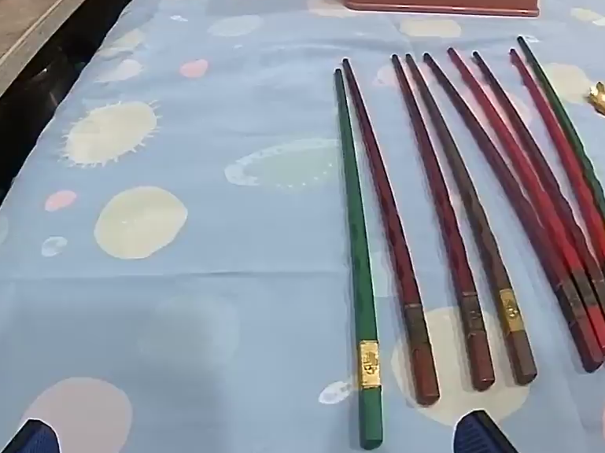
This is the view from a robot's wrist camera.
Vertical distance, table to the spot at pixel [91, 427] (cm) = 0.0
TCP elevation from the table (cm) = 4.0
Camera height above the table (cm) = 16.4
